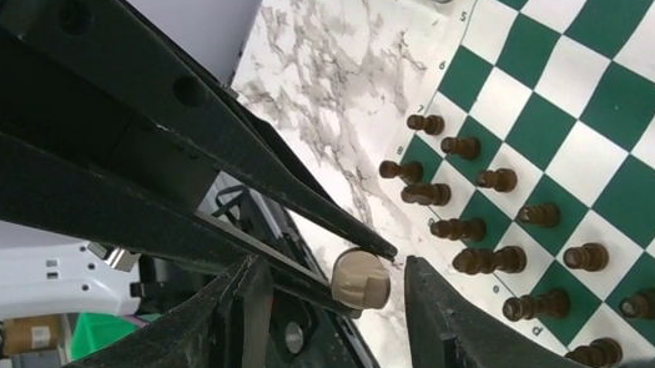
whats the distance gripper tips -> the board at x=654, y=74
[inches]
8.8
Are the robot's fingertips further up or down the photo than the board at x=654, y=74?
down
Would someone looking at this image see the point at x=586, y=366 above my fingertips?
no
